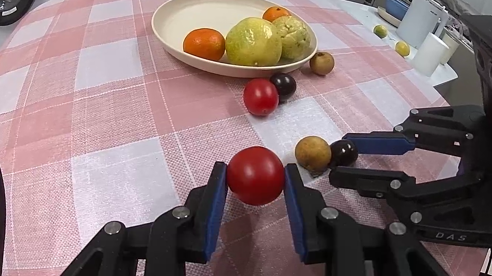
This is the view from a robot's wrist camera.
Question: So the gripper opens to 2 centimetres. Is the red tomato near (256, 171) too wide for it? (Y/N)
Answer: Y

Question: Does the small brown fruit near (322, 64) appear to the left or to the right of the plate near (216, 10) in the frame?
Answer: right

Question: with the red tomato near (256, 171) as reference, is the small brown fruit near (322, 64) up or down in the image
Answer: up

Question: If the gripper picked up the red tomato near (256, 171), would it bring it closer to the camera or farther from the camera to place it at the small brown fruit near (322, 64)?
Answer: farther

